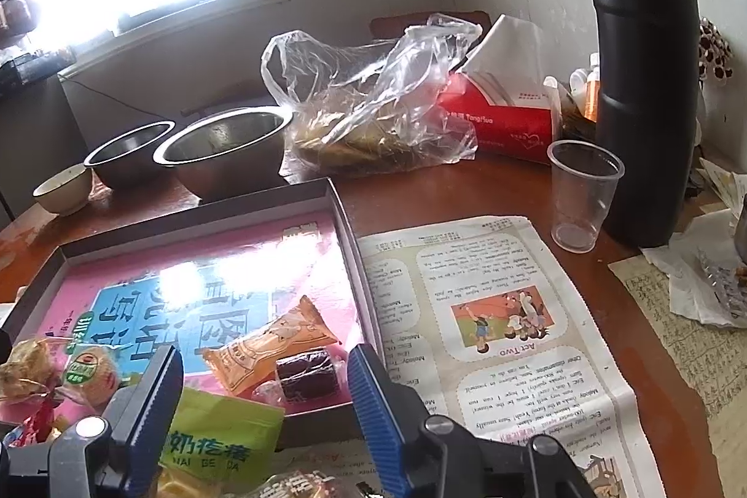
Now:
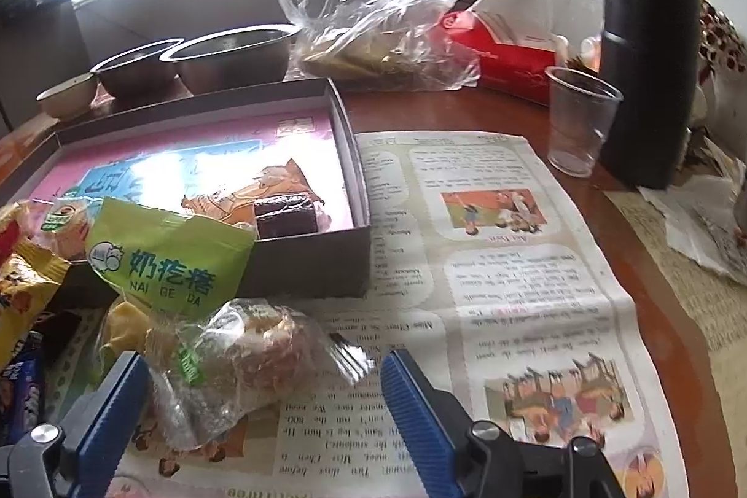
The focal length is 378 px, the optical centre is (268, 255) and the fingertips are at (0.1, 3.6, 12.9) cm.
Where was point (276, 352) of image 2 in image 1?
out of view
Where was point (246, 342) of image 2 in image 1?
out of view
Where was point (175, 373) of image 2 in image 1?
out of view
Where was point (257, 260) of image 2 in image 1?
[287, 429]
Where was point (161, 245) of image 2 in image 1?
[197, 427]
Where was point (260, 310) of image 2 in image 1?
[296, 484]
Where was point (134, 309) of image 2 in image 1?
[182, 486]
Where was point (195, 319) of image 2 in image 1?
[239, 493]
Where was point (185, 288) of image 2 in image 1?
[223, 458]
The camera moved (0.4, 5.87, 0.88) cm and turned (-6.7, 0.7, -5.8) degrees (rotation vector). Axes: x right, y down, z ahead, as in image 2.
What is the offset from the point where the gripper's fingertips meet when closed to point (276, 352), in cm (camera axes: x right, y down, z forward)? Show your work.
In image 1: out of view, so can't triangulate
Estimated depth ~ 12.7 cm
Right of the camera = (x - centre x) * depth / focal length = (276 - 268) * 12.7 / 378 = 0.3 cm
Down from the camera = (y - centre y) * depth / focal length = (352 - 255) * 12.7 / 378 = 3.3 cm
Offset = (right, down, depth) - fingertips = (0.3, 3.3, 12.7) - (0.1, 3.6, 12.9) = (0.2, -0.3, -0.2) cm
Would the fingertips close on that exact spot? yes
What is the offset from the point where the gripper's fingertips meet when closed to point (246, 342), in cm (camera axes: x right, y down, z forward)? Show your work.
In image 1: out of view, so can't triangulate
Estimated depth ~ 12.5 cm
Right of the camera = (x - centre x) * depth / focal length = (246 - 268) * 12.5 / 378 = -0.7 cm
Down from the camera = (y - centre y) * depth / focal length = (342 - 255) * 12.5 / 378 = 2.9 cm
Offset = (right, down, depth) - fingertips = (-0.7, 2.9, 12.5) - (0.1, 3.6, 12.9) = (-0.8, -0.7, -0.4) cm
Would the fingertips close on that exact spot? yes
